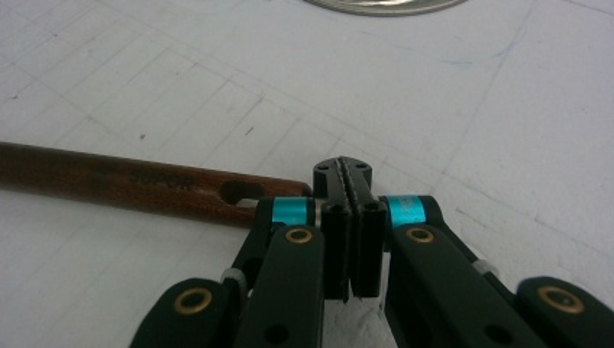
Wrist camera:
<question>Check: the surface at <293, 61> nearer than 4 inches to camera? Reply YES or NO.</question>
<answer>NO</answer>
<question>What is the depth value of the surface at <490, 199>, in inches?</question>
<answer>4.4 inches.</answer>
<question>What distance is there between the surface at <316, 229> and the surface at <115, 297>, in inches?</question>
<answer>I'd say 3.1 inches.</answer>
